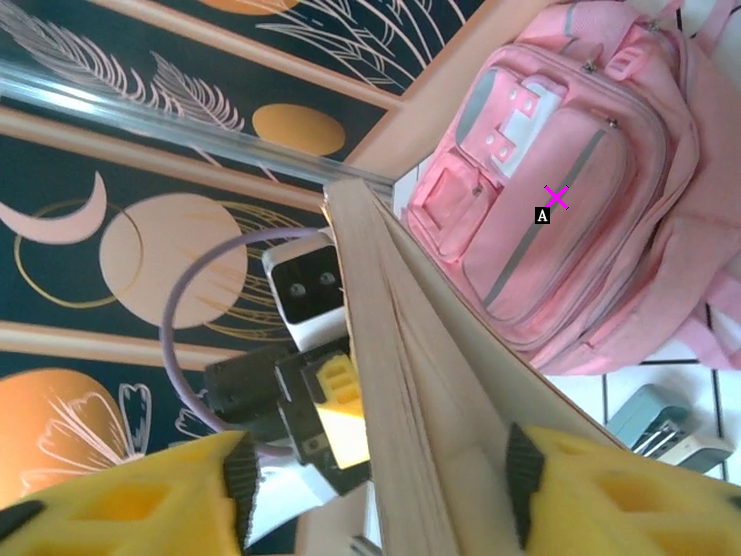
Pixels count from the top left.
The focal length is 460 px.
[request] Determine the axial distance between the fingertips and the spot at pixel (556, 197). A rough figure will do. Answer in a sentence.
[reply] The forward distance from the fingertips along the approach axis to the spot at pixel (556, 197) is 37 centimetres.
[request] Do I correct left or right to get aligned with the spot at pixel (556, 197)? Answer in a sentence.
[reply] From the hand's current position, the spot at pixel (556, 197) is to the right.
